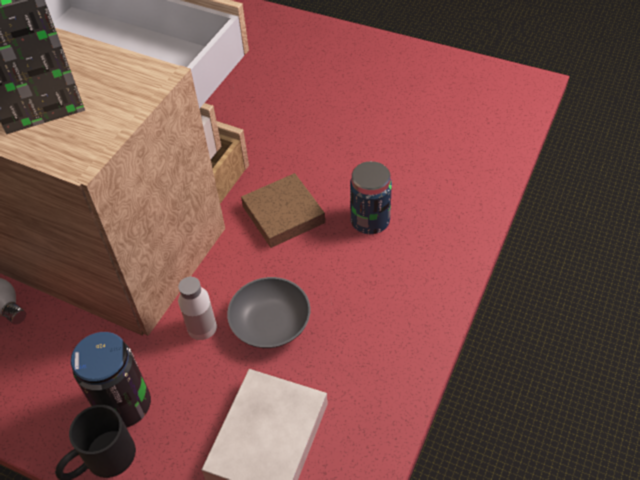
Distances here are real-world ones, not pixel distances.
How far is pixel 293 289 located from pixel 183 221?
7.60 inches

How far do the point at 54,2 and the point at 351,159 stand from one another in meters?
0.55

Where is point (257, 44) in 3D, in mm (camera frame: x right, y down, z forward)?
(-127, -396, 1586)

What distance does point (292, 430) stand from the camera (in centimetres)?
103.1

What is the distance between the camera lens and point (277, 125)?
4.718 feet

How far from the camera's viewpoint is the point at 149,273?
3.644 feet

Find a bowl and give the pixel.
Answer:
[269, 312]

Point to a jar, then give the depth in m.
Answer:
[370, 197], 1.196 m

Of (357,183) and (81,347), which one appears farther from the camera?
(357,183)

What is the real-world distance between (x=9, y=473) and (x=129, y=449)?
2.644ft

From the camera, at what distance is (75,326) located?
1186 mm

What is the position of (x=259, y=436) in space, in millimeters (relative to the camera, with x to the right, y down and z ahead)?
(-79, 258, 1028)

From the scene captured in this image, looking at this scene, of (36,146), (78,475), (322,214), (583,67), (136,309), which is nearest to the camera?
(36,146)

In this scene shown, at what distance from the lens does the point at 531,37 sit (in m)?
2.52

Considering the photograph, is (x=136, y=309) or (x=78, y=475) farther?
(x=136, y=309)

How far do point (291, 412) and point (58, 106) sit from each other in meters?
0.49

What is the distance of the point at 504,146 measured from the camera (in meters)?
1.38

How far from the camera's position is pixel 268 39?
1.59 metres

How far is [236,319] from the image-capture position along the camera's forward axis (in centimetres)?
116.3
